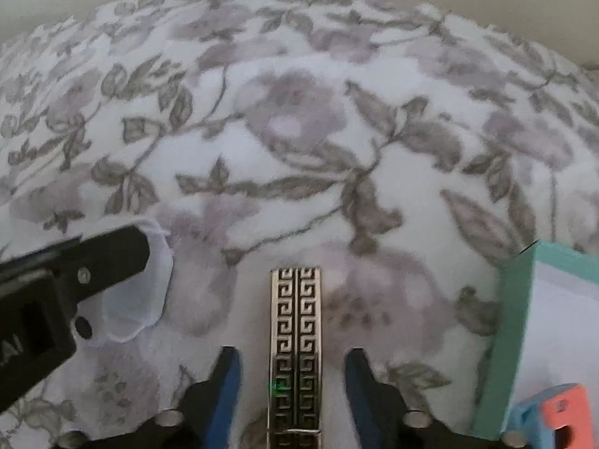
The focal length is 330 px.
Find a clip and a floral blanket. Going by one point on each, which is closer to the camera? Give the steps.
Clip: at (295, 364), depth: about 11.6 cm
Floral blanket: at (294, 146), depth: about 17.1 cm
Compare the depths: 11.6 < 17.1
Closer: clip
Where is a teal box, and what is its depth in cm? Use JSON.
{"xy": [508, 336], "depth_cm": 11.2}
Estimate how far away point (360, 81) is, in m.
0.184
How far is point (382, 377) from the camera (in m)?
0.131
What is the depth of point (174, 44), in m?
0.227
